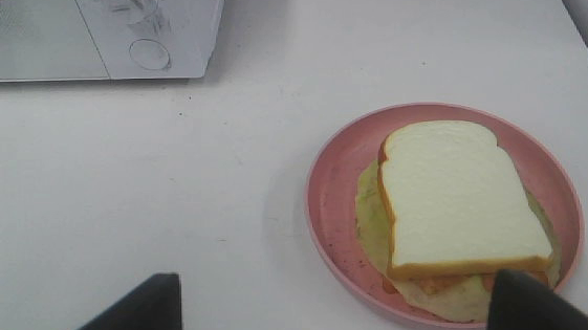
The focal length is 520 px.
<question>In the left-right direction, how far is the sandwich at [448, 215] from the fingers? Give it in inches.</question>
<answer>3 inches right.</answer>
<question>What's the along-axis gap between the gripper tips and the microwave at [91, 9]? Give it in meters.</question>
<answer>0.38 meters.</answer>
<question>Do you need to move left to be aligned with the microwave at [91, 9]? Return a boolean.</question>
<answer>True</answer>
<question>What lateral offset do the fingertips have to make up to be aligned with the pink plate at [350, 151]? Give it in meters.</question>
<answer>0.02 meters right.</answer>
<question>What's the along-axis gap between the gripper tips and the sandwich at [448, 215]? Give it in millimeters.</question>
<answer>227 millimeters.</answer>
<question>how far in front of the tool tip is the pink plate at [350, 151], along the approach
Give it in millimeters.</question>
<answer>329 millimeters.</answer>
